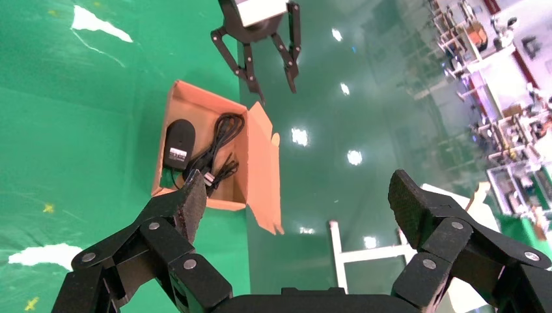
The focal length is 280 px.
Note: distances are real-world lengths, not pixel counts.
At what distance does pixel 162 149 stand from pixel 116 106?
0.12 metres

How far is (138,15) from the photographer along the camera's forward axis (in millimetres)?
608

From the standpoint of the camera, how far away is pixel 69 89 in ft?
1.54

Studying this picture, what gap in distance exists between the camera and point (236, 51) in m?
0.78

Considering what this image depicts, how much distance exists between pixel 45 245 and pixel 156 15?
1.689 feet

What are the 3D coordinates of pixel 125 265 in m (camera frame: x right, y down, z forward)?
(-0.049, 0.034, 0.091)

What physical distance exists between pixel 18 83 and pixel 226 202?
0.38 metres

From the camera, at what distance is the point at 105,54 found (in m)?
0.53

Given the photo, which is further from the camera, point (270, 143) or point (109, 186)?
point (270, 143)

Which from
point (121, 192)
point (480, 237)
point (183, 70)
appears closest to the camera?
point (480, 237)

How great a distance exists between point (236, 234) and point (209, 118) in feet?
0.85

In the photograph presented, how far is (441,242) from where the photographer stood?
0.297 ft

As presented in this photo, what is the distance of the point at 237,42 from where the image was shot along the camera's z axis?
82.7 centimetres

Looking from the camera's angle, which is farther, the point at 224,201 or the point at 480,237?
the point at 224,201

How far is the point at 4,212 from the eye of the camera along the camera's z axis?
0.37 metres

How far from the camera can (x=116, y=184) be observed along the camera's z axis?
1.539 feet

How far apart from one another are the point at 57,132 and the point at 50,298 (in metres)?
0.24

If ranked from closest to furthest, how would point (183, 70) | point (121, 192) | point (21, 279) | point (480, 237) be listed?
point (480, 237), point (21, 279), point (121, 192), point (183, 70)

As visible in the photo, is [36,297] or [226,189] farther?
[226,189]

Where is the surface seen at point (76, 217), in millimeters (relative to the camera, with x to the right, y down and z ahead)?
(-299, 86, 418)

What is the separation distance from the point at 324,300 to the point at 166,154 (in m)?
0.49

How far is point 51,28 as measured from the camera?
483mm

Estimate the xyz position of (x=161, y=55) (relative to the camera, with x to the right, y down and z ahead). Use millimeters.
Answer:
(-254, -227, 614)
